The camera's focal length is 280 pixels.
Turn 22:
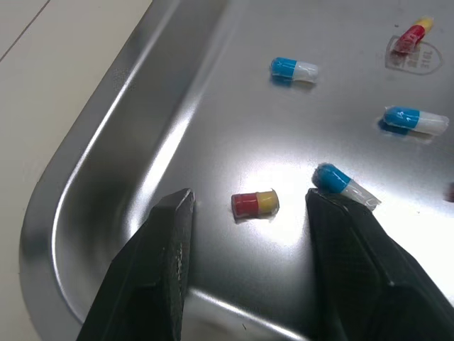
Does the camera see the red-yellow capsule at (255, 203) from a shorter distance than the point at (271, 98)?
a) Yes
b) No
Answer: a
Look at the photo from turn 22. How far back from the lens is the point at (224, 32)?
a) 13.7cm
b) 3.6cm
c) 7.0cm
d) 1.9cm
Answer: a
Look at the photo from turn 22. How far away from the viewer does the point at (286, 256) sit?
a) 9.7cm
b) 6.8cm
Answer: a
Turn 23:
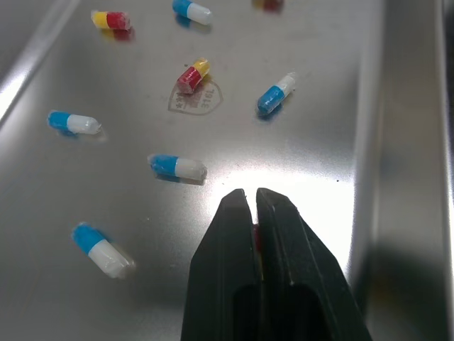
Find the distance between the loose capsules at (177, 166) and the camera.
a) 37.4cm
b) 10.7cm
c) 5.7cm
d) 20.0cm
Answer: b
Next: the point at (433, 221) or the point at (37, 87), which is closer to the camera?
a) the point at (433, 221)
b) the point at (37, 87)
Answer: a
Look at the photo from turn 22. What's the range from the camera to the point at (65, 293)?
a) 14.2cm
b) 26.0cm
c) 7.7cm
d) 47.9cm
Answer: c
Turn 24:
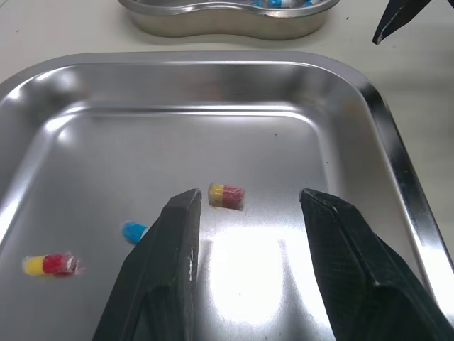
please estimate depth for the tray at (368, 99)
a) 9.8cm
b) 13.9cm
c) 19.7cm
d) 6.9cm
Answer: b
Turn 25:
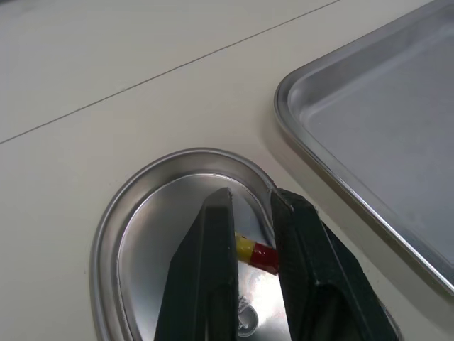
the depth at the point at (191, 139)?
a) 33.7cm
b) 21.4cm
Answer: b
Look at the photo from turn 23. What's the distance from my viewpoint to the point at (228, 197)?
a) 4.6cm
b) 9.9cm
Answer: b
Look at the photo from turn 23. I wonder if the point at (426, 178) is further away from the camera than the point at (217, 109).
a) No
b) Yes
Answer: a
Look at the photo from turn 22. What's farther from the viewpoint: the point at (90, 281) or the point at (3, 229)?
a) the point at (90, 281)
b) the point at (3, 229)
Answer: b
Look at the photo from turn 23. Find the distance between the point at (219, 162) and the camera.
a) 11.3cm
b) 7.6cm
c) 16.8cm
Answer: a
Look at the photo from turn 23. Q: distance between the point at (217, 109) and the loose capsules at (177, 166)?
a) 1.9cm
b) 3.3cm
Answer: b
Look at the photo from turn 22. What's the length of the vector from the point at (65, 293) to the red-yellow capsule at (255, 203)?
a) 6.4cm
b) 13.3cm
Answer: a
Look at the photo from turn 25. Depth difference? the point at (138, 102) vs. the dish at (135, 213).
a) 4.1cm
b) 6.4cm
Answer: b
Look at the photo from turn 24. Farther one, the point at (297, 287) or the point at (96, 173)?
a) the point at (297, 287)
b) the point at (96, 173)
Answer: b
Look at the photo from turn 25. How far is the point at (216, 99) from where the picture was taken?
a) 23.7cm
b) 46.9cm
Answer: a
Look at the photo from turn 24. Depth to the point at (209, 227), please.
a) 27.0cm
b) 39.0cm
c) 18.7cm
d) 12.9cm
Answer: d
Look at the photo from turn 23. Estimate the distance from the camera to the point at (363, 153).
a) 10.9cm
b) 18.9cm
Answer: a
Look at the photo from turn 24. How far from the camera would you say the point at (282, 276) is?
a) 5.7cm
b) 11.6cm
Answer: b
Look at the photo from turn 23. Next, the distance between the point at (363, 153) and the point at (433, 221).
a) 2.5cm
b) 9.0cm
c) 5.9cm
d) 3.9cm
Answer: d
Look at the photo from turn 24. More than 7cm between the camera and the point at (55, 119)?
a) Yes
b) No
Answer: a
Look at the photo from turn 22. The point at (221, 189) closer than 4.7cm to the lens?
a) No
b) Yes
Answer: a
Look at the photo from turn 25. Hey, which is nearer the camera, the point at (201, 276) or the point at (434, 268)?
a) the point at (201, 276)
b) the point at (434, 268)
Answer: a
